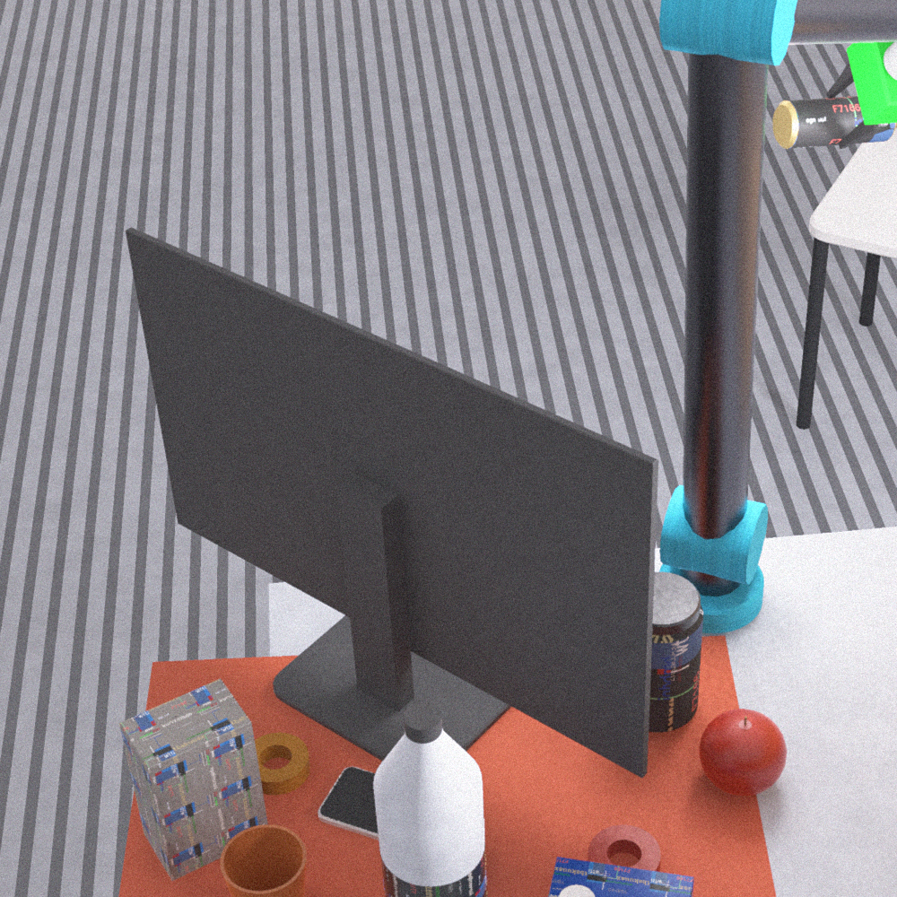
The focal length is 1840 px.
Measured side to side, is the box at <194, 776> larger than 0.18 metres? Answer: Nope
